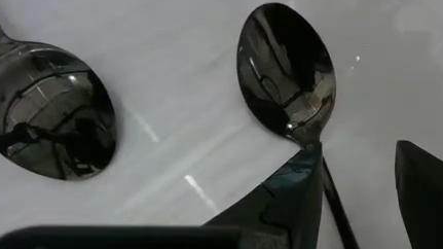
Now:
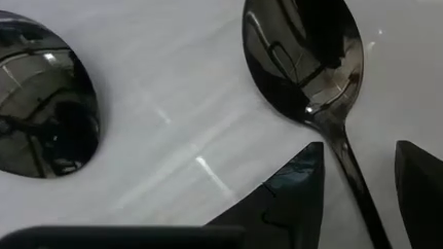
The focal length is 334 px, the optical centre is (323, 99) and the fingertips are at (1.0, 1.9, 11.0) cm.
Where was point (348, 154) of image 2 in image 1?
[322, 163]
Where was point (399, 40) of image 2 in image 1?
[371, 66]
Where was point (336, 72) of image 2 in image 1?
[312, 95]
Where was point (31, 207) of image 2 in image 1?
[54, 203]
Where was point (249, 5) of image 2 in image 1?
[242, 42]
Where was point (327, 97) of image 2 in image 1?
[304, 116]
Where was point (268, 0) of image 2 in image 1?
[258, 38]
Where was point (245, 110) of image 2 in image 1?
[236, 126]
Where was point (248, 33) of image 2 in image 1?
[241, 63]
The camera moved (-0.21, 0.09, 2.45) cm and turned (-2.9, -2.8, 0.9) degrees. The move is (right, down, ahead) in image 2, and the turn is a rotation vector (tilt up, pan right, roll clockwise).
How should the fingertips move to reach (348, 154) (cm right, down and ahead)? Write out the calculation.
In image 1: (322, 163)
Lens distortion: small
Without the rotation = (322, 163) rotated by (2.9, 2.8, -0.9) degrees = (339, 146)
Parallax in x = 339 - 348 = -9 px, too small to triangulate
Estimated depth ~ 10.8 cm
Right of the camera = (x - centre x) * depth / focal length = (348 - 323) * 10.8 / 334 = 0.8 cm
Down from the camera = (y - centre y) * depth / focal length = (154 - 99) * 10.8 / 334 = 1.8 cm
Offset = (right, down, depth) - fingertips = (0.8, 1.8, 10.8) - (1.0, 1.9, 11.0) = (-0.2, -0.1, -0.2) cm
Would closing now pinch that exact spot? yes
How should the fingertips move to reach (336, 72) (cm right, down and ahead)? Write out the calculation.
In image 1: (312, 95)
Lens distortion: small
Without the rotation = (312, 95) rotated by (2.9, 2.8, -0.9) degrees = (328, 78)
Parallax in x = 328 - 336 = -8 px, too small to triangulate
Estimated depth ~ 10.9 cm
Right of the camera = (x - centre x) * depth / focal length = (336 - 323) * 10.9 / 334 = 0.4 cm
Down from the camera = (y - centre y) * depth / focal length = (72 - 99) * 10.9 / 334 = -0.9 cm
Offset = (right, down, depth) - fingertips = (0.4, -0.9, 10.9) - (1.0, 1.9, 11.0) = (-0.6, -2.8, -0.1) cm
Would closing now pinch that exact spot? no
